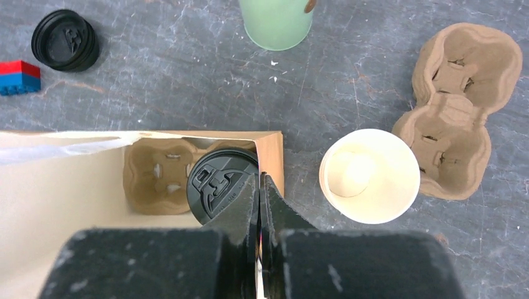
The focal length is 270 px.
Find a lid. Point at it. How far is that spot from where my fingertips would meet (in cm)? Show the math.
Where the fingertips would meet: at (260, 180), depth ≈ 15.0 cm
Lid: at (65, 43), depth ≈ 41.5 cm
Forward = object depth − fingertip depth = 41.5 − 15.0 = 26.5 cm
Right of the fingertips ≈ -30.6 cm
Down from the fingertips ≈ -18.3 cm
Straight-line distance = √(forward² + right² + down²) = √(26.5² + (-30.6)² + (-18.3)²) = 44.4 cm
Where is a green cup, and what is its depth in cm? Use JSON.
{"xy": [278, 18], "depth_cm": 32.6}
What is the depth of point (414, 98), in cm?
39.4
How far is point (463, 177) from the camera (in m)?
0.32
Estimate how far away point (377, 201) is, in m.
0.29
